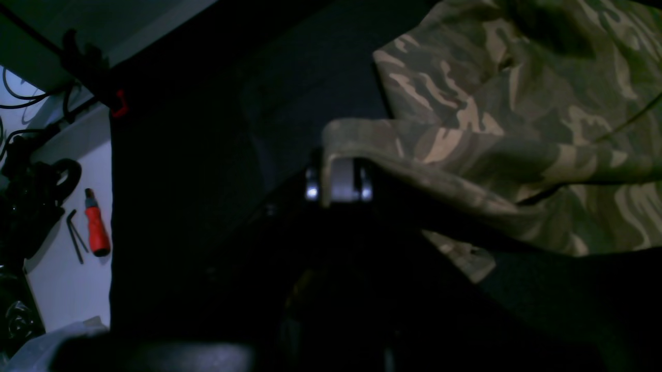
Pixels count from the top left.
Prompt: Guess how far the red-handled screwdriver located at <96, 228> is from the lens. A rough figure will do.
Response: Around 37 cm.

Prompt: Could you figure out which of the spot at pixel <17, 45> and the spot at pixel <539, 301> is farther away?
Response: The spot at pixel <17, 45>.

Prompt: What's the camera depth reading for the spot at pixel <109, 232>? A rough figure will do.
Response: Around 37 cm.

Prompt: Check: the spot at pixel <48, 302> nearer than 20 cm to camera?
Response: No.

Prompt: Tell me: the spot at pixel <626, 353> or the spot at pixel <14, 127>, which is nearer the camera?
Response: The spot at pixel <626, 353>.

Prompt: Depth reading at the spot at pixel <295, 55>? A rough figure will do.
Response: Around 37 cm.

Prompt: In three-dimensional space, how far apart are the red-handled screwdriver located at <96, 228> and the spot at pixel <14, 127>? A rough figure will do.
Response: Around 42 cm.

